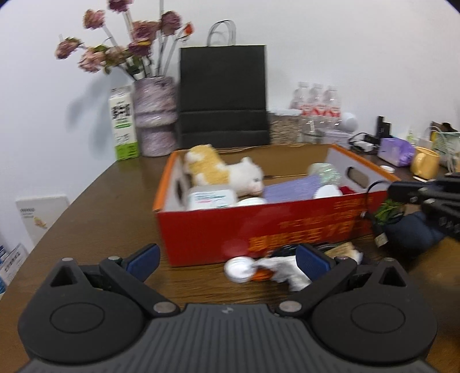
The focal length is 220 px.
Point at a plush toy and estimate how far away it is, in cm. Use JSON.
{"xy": [206, 169], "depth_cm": 32.8}
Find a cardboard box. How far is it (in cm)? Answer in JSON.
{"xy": [219, 235], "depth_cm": 20.4}
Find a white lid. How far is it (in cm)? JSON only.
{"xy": [240, 268], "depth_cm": 20.3}
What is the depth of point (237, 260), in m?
0.213
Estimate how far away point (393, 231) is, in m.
0.210
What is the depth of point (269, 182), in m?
0.415
